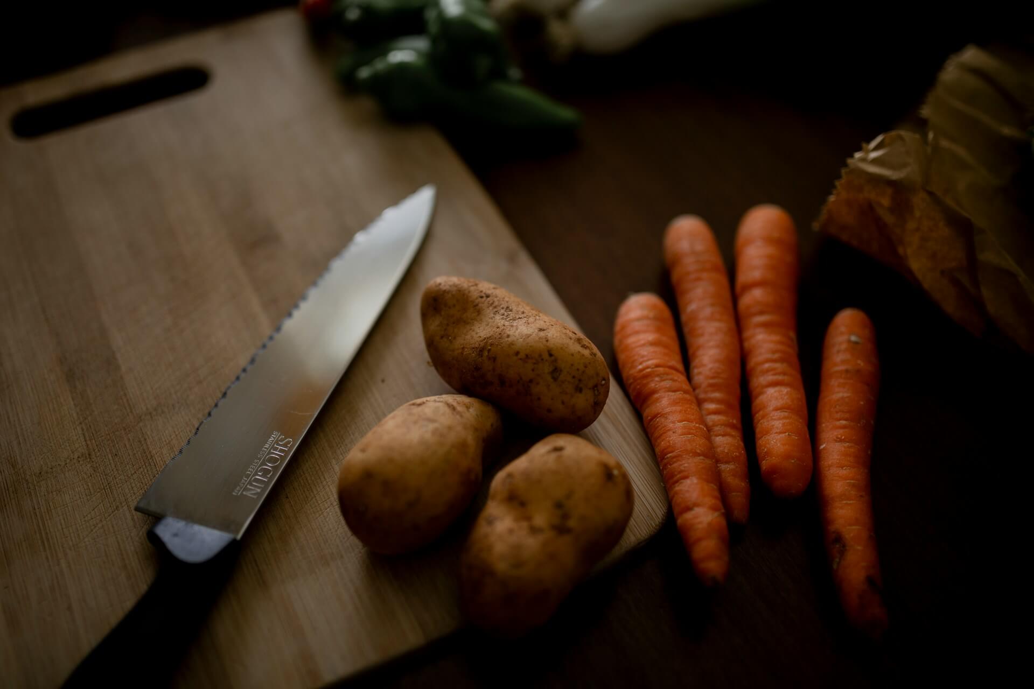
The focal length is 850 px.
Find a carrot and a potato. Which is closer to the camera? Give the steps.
Carrot: at (849, 467), depth ≈ 41.4 cm
Potato: at (541, 533), depth ≈ 34.9 cm
Depths: 34.9 < 41.4
Closer: potato
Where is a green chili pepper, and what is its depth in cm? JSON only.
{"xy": [455, 103], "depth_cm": 56.7}
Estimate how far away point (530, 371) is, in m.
0.386
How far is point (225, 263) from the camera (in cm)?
49.6
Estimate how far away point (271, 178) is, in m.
0.541
